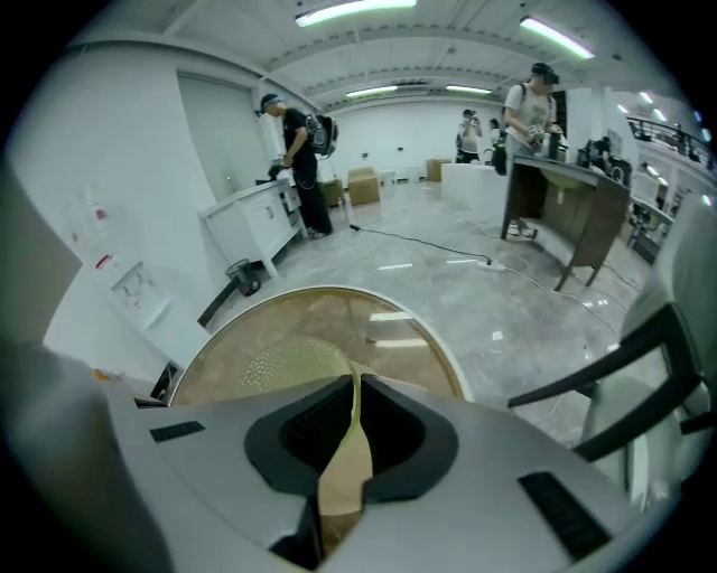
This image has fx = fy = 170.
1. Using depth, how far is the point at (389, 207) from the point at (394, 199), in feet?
1.9 feet
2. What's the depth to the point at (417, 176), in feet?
15.5 feet
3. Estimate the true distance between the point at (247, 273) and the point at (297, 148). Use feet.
4.4 feet
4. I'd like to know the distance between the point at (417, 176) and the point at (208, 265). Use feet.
19.5 feet
